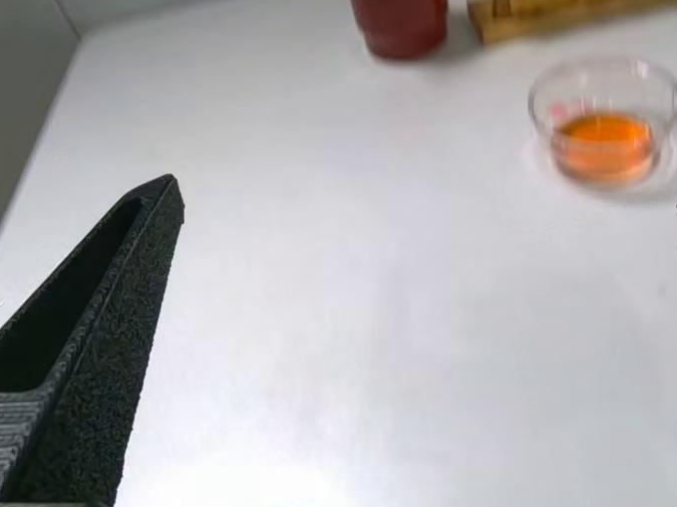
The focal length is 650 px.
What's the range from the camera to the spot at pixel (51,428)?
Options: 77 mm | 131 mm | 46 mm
77 mm
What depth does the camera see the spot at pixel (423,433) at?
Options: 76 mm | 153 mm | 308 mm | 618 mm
308 mm
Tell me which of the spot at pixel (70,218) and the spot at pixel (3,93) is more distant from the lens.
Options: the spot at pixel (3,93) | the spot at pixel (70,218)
the spot at pixel (3,93)
